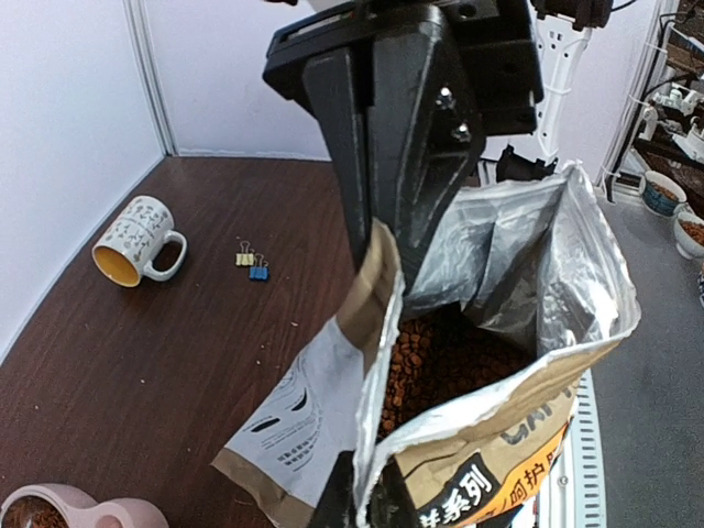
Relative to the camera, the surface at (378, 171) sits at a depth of 10.3 cm.
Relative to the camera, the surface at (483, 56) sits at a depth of 10.9 cm.
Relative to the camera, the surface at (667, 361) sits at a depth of 38.9 cm.
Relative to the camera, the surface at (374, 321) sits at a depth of 10.3 cm.
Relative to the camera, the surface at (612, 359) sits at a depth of 40.1 cm.
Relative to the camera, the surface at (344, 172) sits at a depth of 11.1 cm.
